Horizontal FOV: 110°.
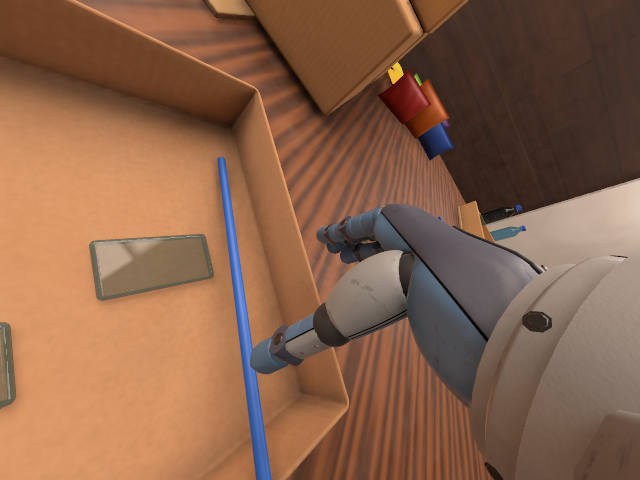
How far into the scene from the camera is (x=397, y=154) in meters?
0.883

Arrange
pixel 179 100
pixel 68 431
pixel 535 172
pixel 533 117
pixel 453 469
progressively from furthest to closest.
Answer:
pixel 535 172, pixel 533 117, pixel 453 469, pixel 179 100, pixel 68 431

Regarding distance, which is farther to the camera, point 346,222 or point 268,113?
point 268,113

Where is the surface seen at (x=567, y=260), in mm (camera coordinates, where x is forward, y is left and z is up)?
(1971, -2167, -180)

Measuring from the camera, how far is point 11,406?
0.451 feet

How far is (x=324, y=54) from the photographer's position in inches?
17.67

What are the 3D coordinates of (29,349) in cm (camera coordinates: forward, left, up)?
(14.8, 19.1, -7.2)

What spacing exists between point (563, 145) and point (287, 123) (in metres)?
2.076

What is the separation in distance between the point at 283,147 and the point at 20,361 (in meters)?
0.380

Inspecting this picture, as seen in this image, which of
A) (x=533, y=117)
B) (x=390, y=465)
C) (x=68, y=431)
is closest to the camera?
(x=68, y=431)

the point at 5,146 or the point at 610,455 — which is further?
the point at 5,146

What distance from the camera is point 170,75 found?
0.764ft

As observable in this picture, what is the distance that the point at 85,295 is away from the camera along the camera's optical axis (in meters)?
0.174

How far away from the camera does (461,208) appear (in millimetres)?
1377

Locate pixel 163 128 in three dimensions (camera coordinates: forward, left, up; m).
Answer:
(0.257, 0.179, 0.127)

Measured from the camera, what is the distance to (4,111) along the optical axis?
0.174 metres

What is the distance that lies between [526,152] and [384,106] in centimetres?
137.8

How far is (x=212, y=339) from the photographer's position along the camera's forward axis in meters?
0.225

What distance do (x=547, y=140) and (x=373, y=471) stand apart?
7.122 feet

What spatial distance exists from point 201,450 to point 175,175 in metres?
0.265

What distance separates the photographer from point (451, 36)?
1.400 m

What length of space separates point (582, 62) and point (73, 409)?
90.50 inches

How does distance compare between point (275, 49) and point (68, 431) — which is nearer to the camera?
point (68, 431)
